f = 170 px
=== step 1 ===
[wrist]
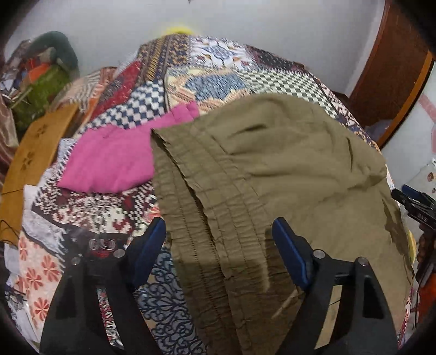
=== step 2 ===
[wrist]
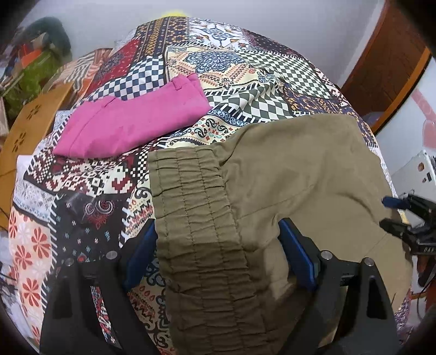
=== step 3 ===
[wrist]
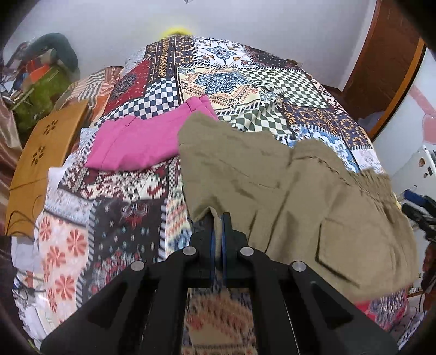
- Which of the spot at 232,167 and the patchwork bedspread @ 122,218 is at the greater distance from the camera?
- The patchwork bedspread @ 122,218.
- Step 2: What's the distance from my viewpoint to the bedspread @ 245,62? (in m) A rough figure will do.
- Around 0.27 metres.
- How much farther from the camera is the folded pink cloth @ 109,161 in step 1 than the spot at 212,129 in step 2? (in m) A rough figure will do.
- 0.04 metres.
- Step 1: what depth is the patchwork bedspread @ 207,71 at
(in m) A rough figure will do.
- Around 0.38 metres.
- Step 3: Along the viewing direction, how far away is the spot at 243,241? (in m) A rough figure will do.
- Around 0.09 metres.
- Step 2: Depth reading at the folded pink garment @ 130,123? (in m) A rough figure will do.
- Around 0.21 metres.
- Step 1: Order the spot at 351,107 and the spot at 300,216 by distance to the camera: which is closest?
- The spot at 300,216.
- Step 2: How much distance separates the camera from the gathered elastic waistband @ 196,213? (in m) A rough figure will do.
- Around 0.10 metres.
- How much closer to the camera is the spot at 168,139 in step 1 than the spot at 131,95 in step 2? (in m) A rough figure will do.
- 0.11 metres.
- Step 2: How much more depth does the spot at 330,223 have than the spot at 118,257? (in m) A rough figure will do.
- Around 0.05 metres.
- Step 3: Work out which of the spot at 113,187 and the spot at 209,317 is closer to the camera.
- The spot at 209,317.
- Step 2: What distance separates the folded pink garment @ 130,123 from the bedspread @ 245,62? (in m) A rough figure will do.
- Around 0.24 metres.
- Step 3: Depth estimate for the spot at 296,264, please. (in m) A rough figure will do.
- Around 0.06 metres.
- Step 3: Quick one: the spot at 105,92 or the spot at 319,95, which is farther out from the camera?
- The spot at 105,92.
